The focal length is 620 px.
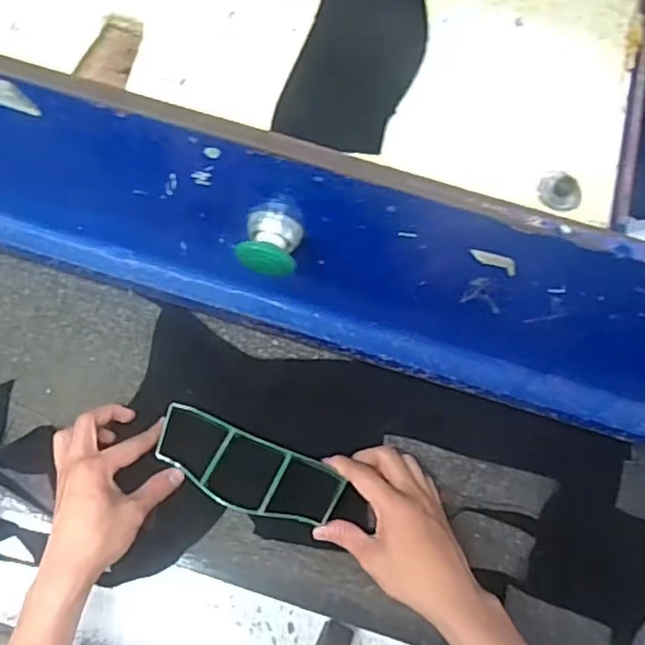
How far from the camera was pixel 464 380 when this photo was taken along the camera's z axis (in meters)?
0.51

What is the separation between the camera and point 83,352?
0.57 meters

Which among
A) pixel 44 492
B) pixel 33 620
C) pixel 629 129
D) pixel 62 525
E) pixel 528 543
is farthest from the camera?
pixel 528 543

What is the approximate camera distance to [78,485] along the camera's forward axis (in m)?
0.47

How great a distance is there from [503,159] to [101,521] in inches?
15.09

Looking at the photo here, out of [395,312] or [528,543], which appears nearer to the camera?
[395,312]

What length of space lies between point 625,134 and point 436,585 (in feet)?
1.08

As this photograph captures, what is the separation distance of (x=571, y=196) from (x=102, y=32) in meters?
0.27

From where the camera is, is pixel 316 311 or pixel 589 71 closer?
pixel 589 71

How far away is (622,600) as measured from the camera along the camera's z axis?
58.4 cm

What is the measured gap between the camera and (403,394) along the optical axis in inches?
24.87

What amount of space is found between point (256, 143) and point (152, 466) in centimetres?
31.7

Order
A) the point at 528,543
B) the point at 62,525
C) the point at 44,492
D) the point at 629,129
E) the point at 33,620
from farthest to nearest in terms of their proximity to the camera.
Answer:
the point at 528,543 → the point at 44,492 → the point at 62,525 → the point at 33,620 → the point at 629,129

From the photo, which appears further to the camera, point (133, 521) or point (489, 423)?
point (489, 423)

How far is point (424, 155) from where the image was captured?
345mm

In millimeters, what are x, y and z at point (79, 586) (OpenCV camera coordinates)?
(-182, 198, 439)

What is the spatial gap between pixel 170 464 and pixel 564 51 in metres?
0.42

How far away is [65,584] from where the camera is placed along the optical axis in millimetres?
432

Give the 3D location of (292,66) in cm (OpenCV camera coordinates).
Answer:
(-1.8, -14.3, 35.1)

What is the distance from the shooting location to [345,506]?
1.730 feet

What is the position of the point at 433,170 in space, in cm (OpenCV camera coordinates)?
(5.8, -8.1, 34.3)

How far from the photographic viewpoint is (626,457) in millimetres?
616

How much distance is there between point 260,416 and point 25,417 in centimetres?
21.8
